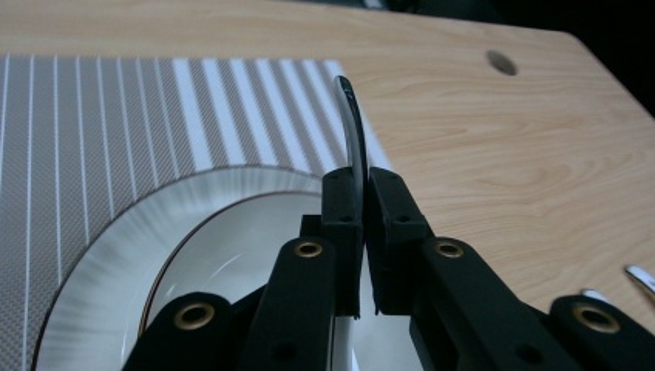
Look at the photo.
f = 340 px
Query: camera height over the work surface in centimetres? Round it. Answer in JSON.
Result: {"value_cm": 20}
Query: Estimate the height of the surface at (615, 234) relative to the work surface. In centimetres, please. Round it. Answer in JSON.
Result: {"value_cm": 0}
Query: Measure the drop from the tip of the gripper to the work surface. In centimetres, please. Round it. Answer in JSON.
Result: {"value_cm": 11}
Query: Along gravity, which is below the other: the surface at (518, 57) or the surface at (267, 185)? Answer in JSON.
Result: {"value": "surface at (518, 57)"}
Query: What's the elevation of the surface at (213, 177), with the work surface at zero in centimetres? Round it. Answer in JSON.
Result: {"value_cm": 3}
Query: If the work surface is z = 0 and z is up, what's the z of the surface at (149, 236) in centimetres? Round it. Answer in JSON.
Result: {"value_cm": 2}
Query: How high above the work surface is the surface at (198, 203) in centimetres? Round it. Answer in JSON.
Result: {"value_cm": 2}
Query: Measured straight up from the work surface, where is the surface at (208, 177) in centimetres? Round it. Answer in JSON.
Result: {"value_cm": 3}
